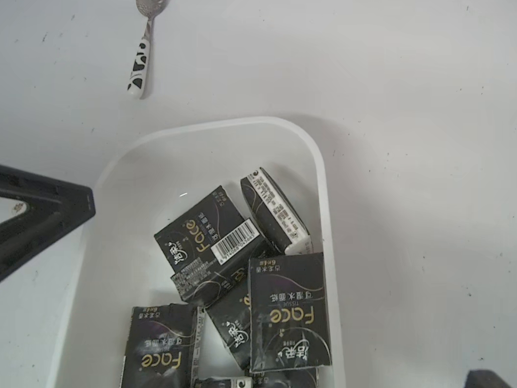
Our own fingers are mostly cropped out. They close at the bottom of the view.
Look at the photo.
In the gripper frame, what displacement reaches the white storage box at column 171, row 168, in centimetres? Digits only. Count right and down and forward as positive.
[-10.6, 2.0, 19.8]
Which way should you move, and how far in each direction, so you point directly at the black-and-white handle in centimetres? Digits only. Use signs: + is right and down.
[-16.9, -4.0]
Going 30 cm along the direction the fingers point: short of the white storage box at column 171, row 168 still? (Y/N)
N
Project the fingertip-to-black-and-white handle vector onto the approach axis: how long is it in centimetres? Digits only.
30.9
